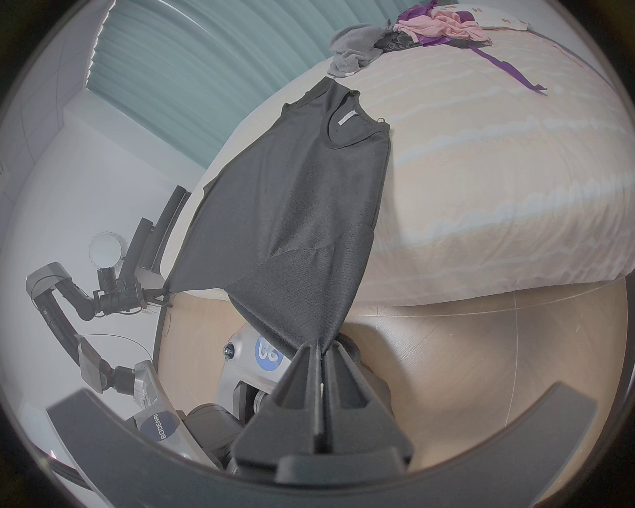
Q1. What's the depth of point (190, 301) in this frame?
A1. I'd say 1426 millimeters.

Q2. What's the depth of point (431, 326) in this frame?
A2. I'd say 393 millimeters.

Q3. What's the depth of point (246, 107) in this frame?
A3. I'd say 1397 millimeters.

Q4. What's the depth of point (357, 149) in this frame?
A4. I'd say 162 millimeters.

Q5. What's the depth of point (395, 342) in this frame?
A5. I'd say 429 millimeters.

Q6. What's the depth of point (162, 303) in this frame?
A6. I'd say 1681 millimeters.

